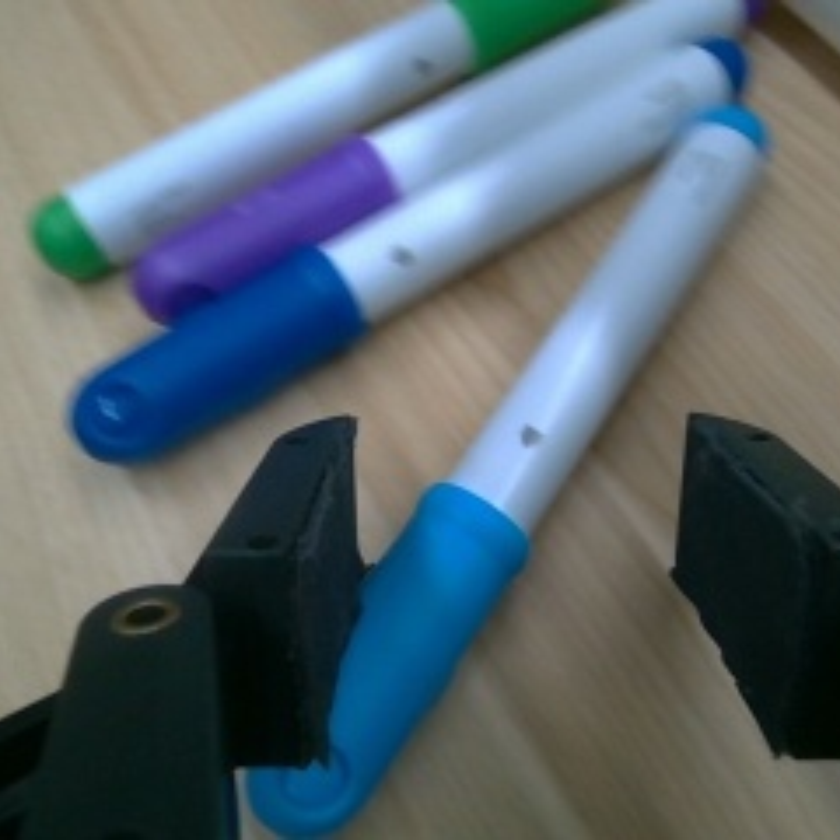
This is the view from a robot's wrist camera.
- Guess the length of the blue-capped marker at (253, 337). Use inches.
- roughly 5.2 in
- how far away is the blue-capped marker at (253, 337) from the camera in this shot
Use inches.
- roughly 4.6 in
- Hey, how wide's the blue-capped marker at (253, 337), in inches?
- roughly 0.6 in
